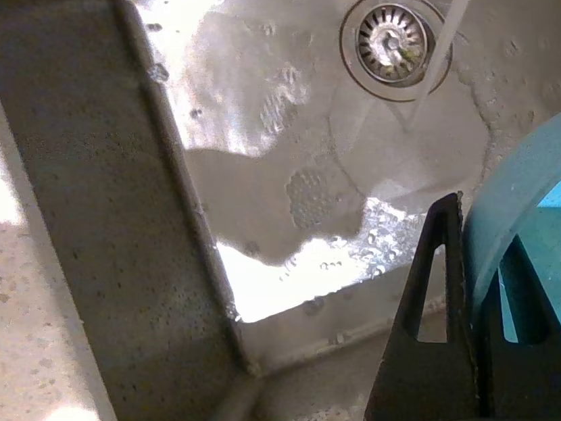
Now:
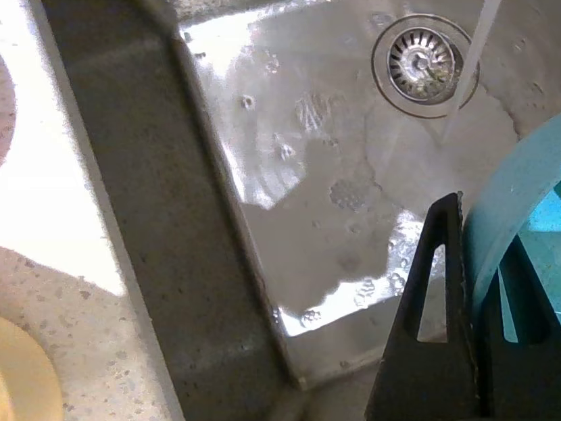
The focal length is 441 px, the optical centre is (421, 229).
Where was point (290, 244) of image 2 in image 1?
[246, 228]
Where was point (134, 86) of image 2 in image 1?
[69, 55]
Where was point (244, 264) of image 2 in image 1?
[197, 247]
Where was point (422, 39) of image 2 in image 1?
[394, 16]
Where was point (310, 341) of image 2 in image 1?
[268, 327]
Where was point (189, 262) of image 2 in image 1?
[132, 252]
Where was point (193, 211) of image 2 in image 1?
[139, 194]
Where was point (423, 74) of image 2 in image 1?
[393, 54]
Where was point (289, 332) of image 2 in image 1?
[244, 319]
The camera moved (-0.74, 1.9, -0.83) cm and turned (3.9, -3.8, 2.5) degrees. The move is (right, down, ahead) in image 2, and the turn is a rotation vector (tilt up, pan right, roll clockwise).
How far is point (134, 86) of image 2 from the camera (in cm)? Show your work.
Match in image 1: (69, 55)
Lens distortion: too large to triangulate
Estimated depth ≈ 30.9 cm
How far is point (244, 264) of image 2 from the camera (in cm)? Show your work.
Match in image 1: (197, 247)
Lens distortion: small
With the camera's turn undone = (197, 247) rotated by (-3.9, 3.8, -2.5) degrees = (233, 285)
Parallax in y = 285 - 264 = 21 px
Pixels from centre = 285 - 229 = 56 px
Depth = (focal length · move down - pixels from centre · move ahead) / parallax = (441 · 1.9 - 56 · (-0.83)) / 21 = (837.9 - (-46.48)) / 21 = 884.38 / 21 = 42.1 cm
